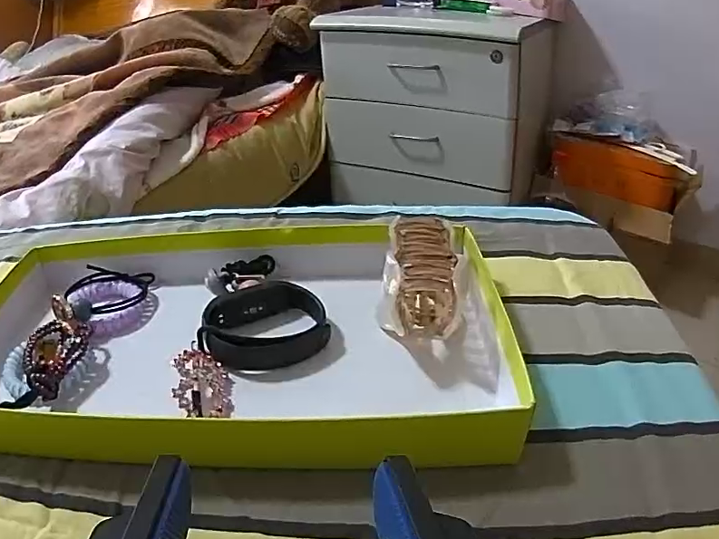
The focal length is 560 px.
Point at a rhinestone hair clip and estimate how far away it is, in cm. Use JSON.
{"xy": [203, 390], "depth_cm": 25.5}
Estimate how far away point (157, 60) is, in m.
1.004
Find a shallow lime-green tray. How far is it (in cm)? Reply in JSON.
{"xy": [228, 445], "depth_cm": 21.6}
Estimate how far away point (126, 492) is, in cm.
22.2
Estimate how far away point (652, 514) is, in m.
0.179
